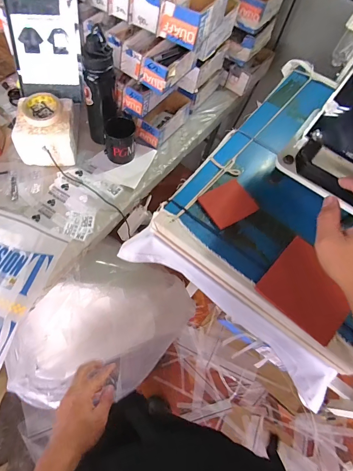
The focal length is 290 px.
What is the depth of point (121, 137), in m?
0.747
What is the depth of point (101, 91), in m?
0.684
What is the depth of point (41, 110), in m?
0.726
